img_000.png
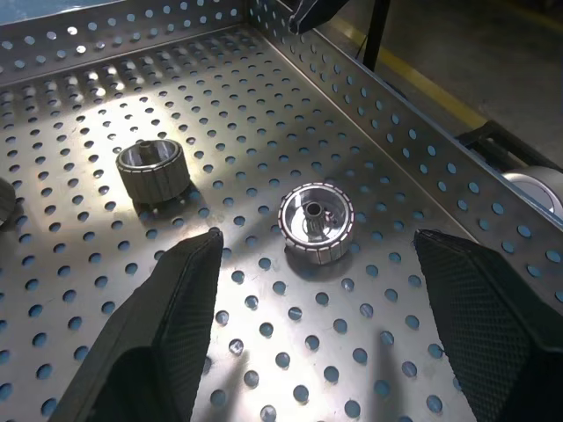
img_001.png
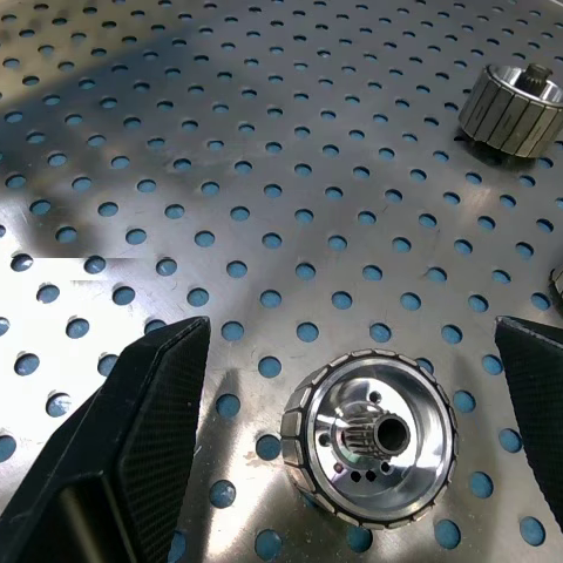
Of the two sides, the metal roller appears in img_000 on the left.
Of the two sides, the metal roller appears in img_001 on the right.
